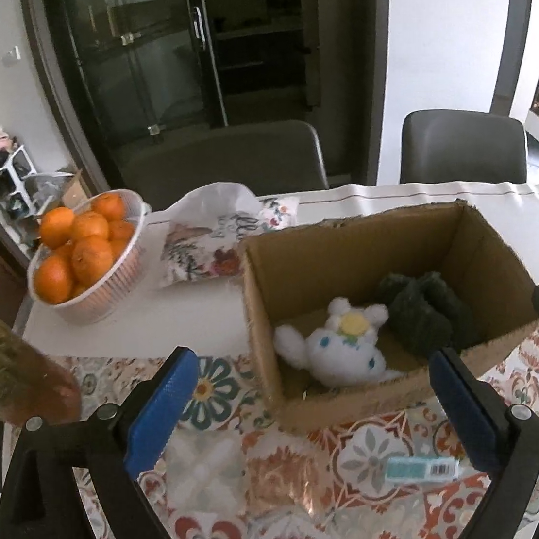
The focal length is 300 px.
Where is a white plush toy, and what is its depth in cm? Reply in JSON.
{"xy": [342, 350], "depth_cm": 27.5}
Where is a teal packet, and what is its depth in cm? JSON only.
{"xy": [422, 469], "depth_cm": 21.2}
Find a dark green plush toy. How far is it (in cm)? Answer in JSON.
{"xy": [424, 311], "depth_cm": 28.6}
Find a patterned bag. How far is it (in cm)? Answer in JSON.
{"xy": [215, 239], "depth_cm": 38.9}
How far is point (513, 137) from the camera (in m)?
0.564
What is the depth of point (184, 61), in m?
1.010
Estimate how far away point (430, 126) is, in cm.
53.8
